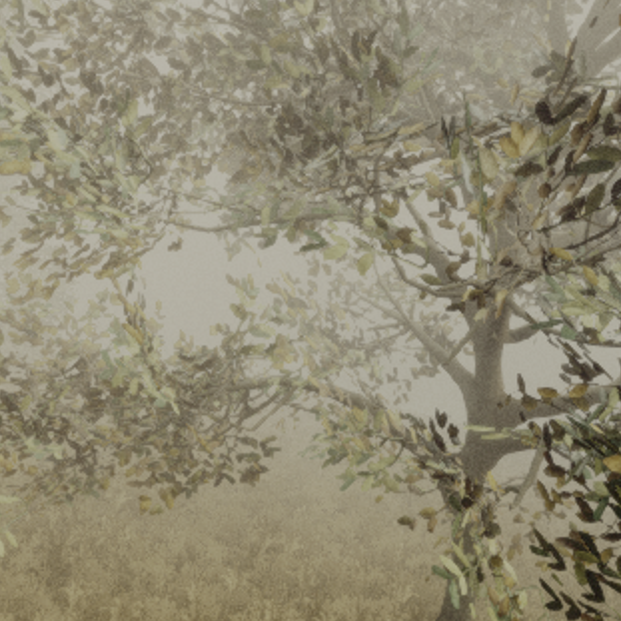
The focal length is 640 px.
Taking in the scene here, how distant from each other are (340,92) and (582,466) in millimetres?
4977

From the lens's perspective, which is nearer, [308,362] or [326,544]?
[308,362]

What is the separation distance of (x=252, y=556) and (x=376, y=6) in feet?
23.9

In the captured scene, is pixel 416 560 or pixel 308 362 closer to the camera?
pixel 308 362

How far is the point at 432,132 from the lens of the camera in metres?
7.39

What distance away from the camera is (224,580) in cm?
893

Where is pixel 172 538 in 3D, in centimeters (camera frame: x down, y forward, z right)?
(371, 1014, -226)

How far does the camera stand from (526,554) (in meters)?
12.7

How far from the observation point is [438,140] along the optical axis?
169 inches

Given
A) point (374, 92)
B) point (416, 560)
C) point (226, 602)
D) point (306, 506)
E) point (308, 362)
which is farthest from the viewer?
point (306, 506)

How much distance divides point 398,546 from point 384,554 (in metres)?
0.41

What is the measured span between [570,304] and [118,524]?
276 inches

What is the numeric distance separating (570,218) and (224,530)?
8987 mm

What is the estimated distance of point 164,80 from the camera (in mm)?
6639

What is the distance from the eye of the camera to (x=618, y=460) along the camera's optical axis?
3.15 meters

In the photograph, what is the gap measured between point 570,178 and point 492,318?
7.43 feet

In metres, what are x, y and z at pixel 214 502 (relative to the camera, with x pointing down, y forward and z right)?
(3.58, 11.65, -1.81)

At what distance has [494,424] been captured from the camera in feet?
26.4

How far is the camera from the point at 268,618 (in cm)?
714

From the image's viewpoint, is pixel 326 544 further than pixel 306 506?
No

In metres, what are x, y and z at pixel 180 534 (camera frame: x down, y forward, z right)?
(3.66, 10.18, -2.14)

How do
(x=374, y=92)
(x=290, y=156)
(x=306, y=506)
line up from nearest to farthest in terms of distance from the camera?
1. (x=374, y=92)
2. (x=290, y=156)
3. (x=306, y=506)

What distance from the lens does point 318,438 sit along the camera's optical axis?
7.71 metres
